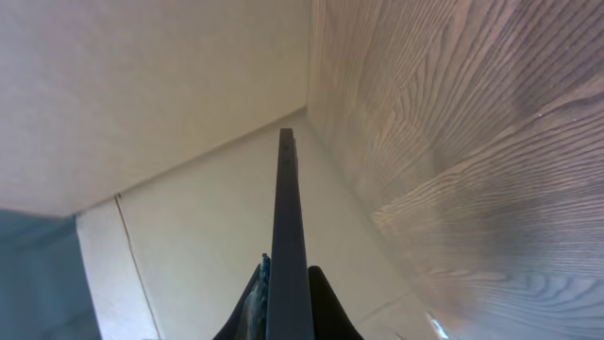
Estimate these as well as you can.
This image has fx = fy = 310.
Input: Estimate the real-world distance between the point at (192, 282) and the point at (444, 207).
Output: about 27.1 inches
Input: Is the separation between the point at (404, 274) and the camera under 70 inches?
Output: yes
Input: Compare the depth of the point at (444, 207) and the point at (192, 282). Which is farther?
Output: the point at (192, 282)
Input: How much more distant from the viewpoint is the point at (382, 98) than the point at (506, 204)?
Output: about 5.4 inches
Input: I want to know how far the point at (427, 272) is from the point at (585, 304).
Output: about 15.3 inches
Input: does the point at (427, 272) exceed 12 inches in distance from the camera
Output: yes
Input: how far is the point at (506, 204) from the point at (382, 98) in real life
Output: about 9.2 inches
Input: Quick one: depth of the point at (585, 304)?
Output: about 12.7 inches
